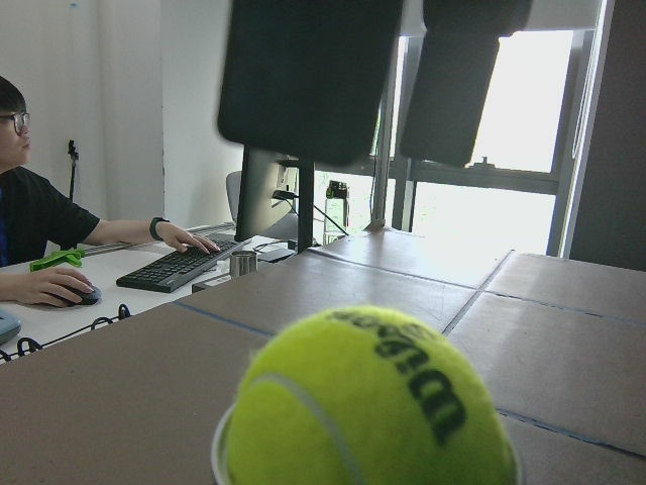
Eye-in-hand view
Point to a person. (30,232)
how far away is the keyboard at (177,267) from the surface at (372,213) 57.5 centimetres.
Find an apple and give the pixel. Apple not found.
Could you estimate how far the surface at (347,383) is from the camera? 12.1 centimetres.
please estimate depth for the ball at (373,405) 11.7 centimetres.
